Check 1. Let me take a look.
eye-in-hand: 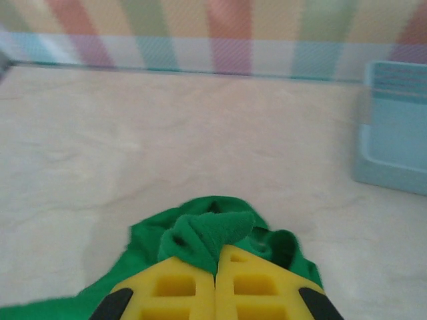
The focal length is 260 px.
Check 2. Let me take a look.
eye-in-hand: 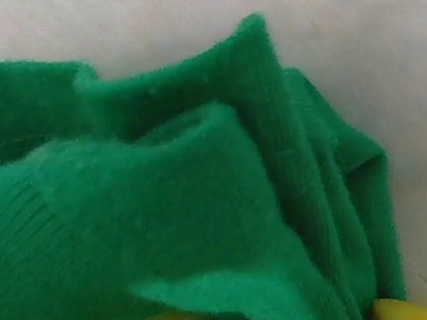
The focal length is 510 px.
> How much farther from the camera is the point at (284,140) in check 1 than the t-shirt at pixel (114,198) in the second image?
42.8 cm
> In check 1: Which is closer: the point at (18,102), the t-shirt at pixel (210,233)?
The t-shirt at pixel (210,233)
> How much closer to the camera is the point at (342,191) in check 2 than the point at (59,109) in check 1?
53.0 cm
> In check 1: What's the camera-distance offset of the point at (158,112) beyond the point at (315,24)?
9.2 cm
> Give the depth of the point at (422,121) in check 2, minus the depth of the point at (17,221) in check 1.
-40.1 cm
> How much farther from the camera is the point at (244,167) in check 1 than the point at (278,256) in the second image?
40.8 cm
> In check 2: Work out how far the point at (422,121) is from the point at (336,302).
3.1 cm
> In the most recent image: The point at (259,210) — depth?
6.7 cm
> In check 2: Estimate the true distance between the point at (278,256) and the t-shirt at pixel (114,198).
2.3 cm
